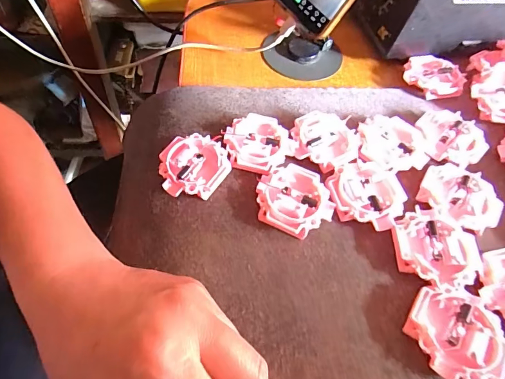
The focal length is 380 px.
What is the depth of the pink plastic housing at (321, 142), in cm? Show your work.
Edges: (291, 136), (358, 136)
True span: about 5.7 cm
Span in the image = 358 - 291 = 67 px
Depth = focal length * true span / span in the image = 380 * 5.7 / 67 = 32.3 cm
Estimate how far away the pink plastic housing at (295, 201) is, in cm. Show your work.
Edges: (257, 203), (333, 203)
True span: about 5.7 cm
Span in the image = 333 - 257 = 76 px
Depth = focal length * true span / span in the image = 380 * 5.7 / 76 = 28.5 cm
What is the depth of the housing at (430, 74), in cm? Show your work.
Edges: (402, 78), (466, 78)
True span: about 6.2 cm
Span in the image = 466 - 402 = 64 px
Depth = focal length * true span / span in the image = 380 * 6.2 / 64 = 36.8 cm
